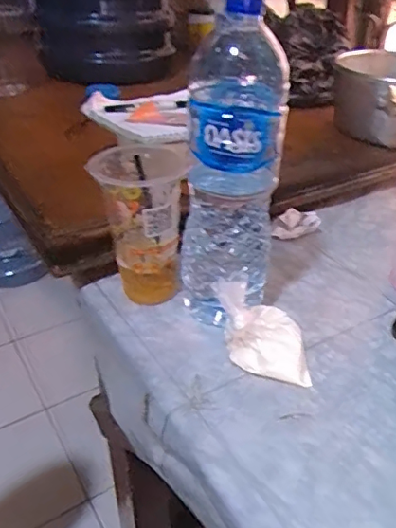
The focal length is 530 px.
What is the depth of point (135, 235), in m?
0.522
